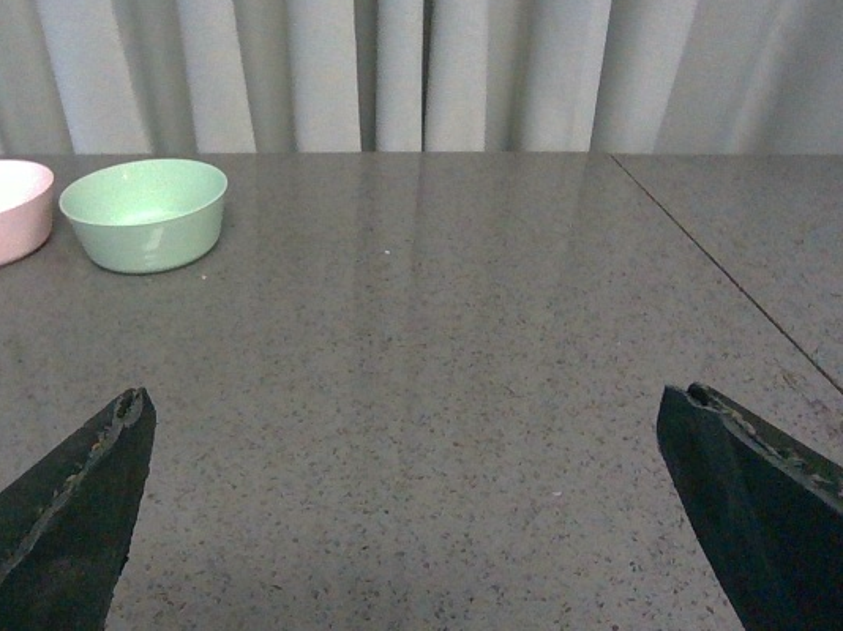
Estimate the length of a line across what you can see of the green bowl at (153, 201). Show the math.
Real span ≈ 11.1 cm
Opposite edges: (65, 216), (221, 216)
Span in the image = 221 − 65 = 156 px
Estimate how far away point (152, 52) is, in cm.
63.7
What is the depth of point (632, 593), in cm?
23.6
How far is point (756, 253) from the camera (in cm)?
46.4
